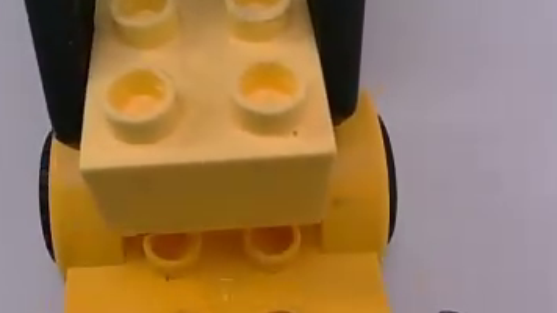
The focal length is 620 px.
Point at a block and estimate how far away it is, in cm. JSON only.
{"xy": [207, 135], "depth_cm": 8.4}
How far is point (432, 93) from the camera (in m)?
0.150
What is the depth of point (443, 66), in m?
0.156
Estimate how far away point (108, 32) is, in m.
0.091
